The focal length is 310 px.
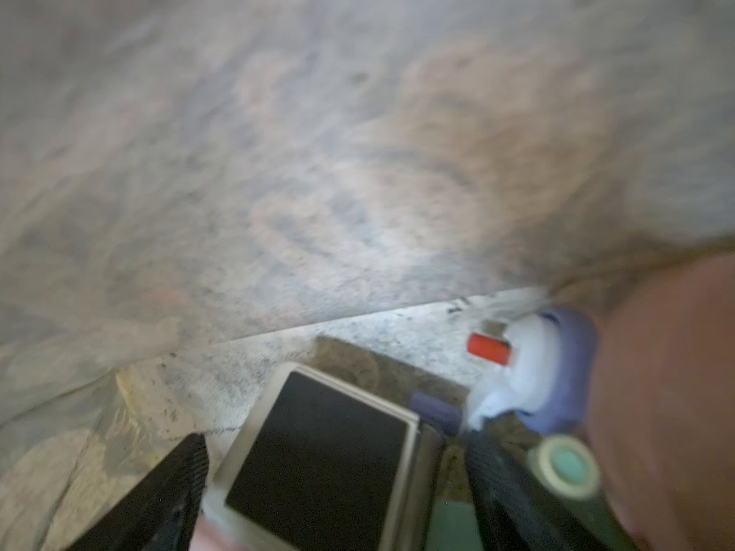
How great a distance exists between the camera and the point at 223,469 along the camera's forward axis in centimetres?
10.0

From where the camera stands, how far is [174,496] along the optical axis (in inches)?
2.88

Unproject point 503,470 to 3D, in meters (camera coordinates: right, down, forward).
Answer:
(0.033, 0.045, 0.080)

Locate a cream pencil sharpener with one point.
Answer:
[319, 454]

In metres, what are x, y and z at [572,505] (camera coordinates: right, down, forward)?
(0.062, 0.066, 0.103)

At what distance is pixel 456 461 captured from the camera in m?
0.120

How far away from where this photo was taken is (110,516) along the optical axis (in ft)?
0.193

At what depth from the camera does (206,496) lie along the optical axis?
0.097 m

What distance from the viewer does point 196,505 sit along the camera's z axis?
0.085 meters

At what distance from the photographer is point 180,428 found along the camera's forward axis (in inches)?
5.86

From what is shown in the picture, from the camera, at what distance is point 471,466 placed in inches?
3.76
